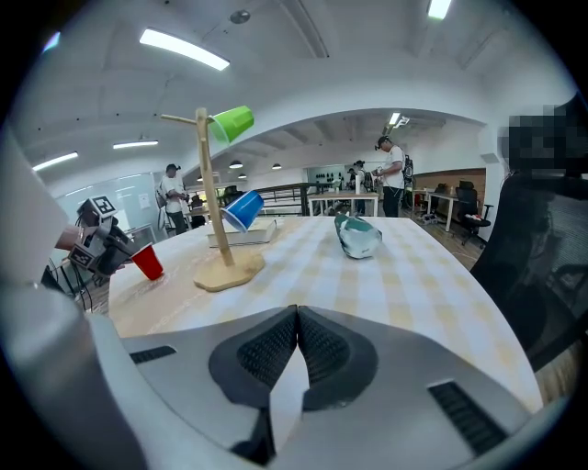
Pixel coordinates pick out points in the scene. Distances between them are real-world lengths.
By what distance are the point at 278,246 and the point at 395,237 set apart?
1.110 feet

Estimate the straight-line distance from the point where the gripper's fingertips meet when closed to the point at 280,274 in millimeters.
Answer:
150

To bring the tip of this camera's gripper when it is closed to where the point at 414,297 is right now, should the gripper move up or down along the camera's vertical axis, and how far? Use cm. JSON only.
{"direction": "down", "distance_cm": 3.1}

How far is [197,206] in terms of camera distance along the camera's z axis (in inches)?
120.55

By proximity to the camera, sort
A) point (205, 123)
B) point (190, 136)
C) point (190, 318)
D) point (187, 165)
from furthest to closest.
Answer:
point (187, 165), point (190, 136), point (205, 123), point (190, 318)

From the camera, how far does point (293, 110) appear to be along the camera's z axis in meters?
2.152

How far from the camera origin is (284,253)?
1.111ft

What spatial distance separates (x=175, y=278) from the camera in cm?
25.8

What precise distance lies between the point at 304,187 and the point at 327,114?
4.820 ft

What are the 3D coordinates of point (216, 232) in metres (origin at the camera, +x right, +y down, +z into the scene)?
(-0.161, -0.011, 0.256)

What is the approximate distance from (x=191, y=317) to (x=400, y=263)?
1.217 feet

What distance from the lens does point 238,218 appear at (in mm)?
256

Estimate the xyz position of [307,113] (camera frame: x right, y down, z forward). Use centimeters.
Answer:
(19.5, -236.2, 210.1)

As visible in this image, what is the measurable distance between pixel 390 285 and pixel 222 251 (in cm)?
31.7

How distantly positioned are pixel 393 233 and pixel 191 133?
18.459 feet

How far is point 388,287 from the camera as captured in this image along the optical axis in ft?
0.603

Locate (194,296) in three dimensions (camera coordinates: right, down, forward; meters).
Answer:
(-0.182, 0.103, 0.204)

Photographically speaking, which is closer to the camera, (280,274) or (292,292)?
(292,292)

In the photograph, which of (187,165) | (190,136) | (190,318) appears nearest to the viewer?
(190,318)

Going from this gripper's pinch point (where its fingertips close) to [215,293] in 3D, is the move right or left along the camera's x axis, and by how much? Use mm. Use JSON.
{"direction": "left", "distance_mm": 133}

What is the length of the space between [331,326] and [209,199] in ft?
0.903

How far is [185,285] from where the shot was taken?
9.24 inches

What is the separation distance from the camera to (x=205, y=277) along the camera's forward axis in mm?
243

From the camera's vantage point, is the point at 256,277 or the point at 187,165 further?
the point at 187,165

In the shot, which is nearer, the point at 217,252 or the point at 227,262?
the point at 227,262

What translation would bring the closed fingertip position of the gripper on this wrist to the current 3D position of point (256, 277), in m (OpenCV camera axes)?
(-0.069, 0.021, 0.144)

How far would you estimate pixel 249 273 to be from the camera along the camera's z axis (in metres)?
0.252
